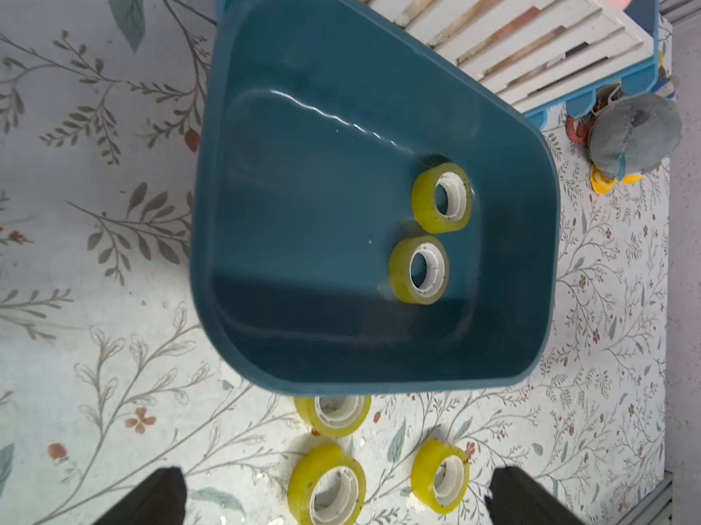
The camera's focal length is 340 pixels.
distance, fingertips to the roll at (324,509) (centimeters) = 14.9
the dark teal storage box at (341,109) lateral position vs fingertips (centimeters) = 0.3 to the left
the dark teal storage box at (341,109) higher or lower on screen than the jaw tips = higher
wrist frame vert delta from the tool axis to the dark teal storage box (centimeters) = 8.8 up
